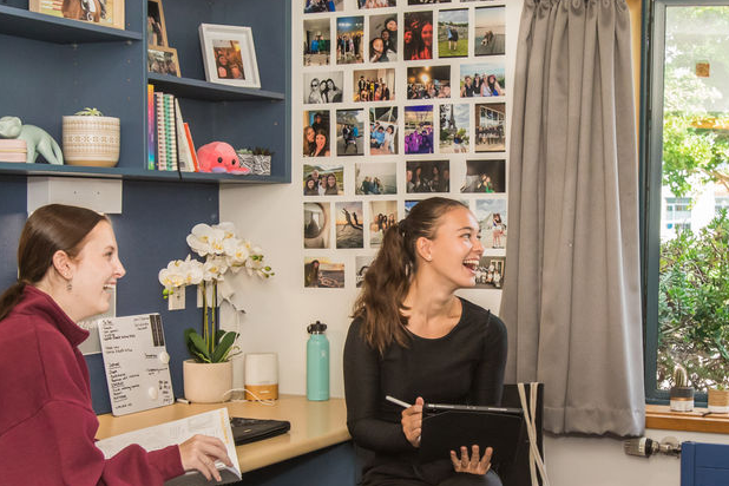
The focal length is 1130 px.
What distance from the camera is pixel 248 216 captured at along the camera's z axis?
404cm

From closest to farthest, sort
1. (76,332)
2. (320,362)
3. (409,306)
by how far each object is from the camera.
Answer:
(76,332), (409,306), (320,362)

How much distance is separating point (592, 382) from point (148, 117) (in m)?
1.51

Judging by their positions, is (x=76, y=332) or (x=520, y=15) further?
(x=520, y=15)

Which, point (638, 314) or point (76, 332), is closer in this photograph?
point (76, 332)

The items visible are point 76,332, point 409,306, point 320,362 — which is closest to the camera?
point 76,332

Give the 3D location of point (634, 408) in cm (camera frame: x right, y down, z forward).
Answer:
(80, 49, 327)

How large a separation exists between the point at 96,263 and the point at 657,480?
5.99ft

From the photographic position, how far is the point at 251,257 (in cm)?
385

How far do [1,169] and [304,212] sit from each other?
1.18 meters

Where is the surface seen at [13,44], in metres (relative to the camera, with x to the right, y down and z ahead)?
(-0.96, -0.55, 3.30)

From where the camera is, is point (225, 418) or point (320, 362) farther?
point (320, 362)

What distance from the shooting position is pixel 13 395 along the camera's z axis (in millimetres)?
2223

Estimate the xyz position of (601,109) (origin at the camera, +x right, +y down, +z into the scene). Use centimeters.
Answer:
(70, -40, 332)

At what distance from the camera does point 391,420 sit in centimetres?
309

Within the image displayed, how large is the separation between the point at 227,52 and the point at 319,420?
50.1 inches

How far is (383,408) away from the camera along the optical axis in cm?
308

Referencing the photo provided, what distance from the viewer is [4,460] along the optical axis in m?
2.20

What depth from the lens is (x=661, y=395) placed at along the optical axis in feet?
11.5

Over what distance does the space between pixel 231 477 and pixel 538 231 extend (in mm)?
1311

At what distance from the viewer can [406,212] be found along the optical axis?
3.72 m

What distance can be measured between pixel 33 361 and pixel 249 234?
182 cm

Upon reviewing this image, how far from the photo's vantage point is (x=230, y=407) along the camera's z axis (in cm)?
364
